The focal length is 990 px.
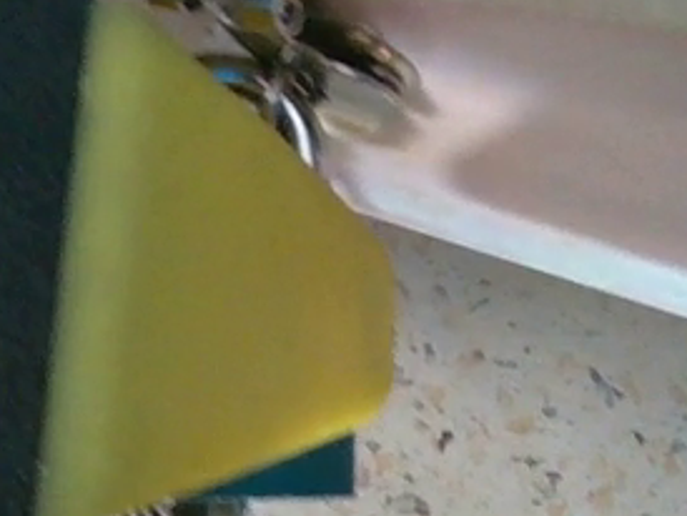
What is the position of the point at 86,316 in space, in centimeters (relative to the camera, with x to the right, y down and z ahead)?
(-1.6, 0.4, 5.9)

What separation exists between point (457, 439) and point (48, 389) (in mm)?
115

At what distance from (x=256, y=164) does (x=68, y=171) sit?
0.57 inches

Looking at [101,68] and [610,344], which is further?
[610,344]

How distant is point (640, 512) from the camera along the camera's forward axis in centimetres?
15.5

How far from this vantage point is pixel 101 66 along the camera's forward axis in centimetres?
6.3

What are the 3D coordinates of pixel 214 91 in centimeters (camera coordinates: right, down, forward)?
(-0.9, -1.1, 6.7)

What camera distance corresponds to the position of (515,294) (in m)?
0.17

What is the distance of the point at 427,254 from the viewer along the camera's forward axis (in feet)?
0.57

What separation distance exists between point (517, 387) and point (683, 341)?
0.03 meters

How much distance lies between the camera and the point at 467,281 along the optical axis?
0.17m

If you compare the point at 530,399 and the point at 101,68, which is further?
the point at 530,399

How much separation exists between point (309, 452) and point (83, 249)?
33 mm

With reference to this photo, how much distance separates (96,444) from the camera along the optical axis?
5.9 centimetres

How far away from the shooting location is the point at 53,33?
62 millimetres

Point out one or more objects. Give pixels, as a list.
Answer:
- padlock (302,462)

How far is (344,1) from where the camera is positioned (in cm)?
9.2

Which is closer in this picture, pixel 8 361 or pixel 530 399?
pixel 8 361
